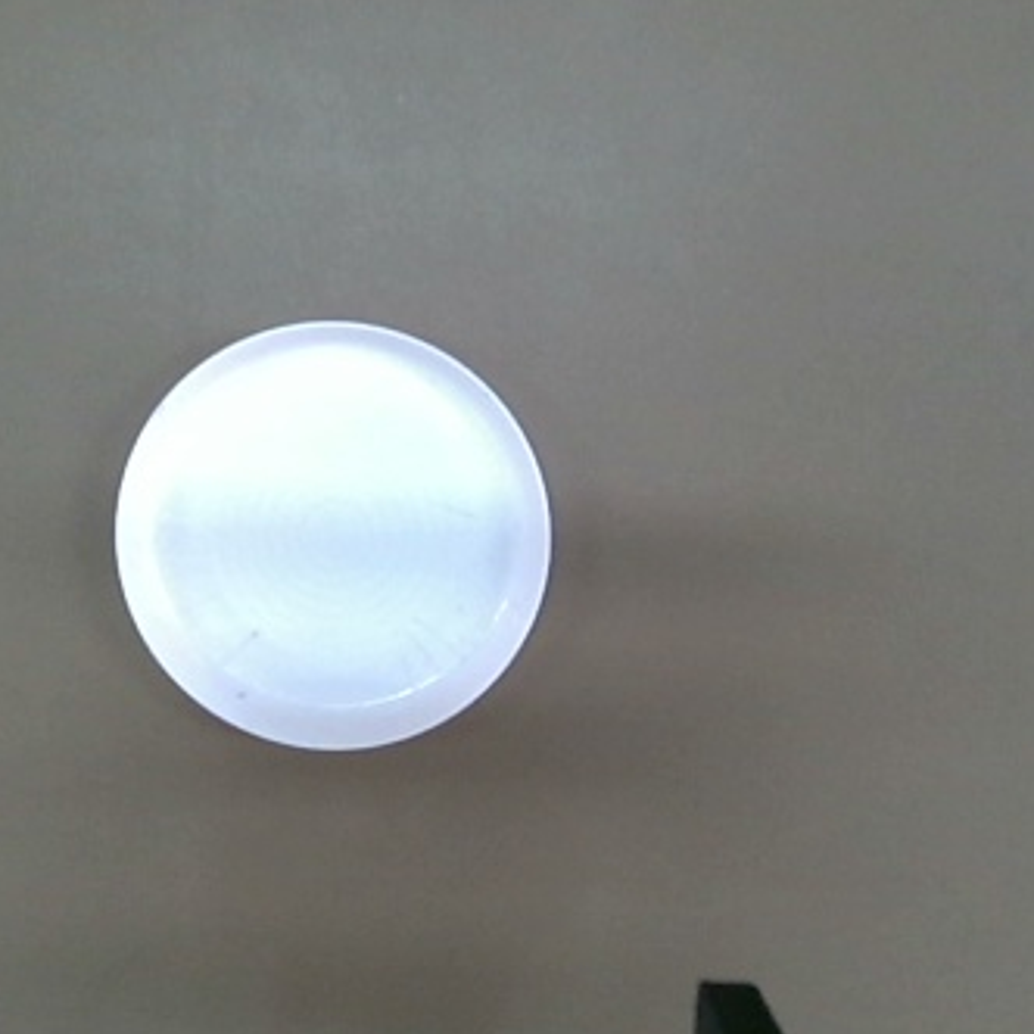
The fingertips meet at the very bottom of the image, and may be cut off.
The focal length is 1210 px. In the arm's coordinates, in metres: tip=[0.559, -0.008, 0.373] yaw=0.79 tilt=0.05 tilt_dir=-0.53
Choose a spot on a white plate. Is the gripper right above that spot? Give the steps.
White plate: at (331, 534)
Going straight down, the gripper lands at: (386, 564)
Gap right in the picture ~ -0.024 m
Gap up in the picture ~ 0.014 m
Picture right, in the arm's axes = (cos(yaw), sin(yaw)) = (cos(0.79), sin(0.79)) = (0.704, 0.710)
Picture up, in the arm's axes = (-sin(yaw), cos(yaw)) = (-0.710, 0.704)
Move = gap right * picture right + gap up * picture up = -0.024 * (0.704, 0.710) + 0.014 * (-0.710, 0.704) = (-0.027, -0.007) m
Goal = tip + move = (0.559, -0.008) + (-0.027, -0.007) = (0.532, -0.015) m
Length of the move = sqrt((-0.027)**2 + (-0.007)**2) = 0.028 m
Lined up (within 0.02 m)? 0.028 >= 0.02, so no
